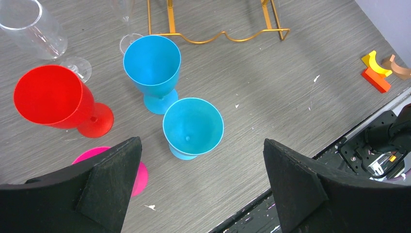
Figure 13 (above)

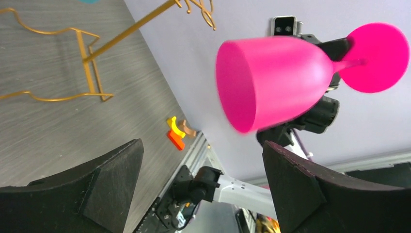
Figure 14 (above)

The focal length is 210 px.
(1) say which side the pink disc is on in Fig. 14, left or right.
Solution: right
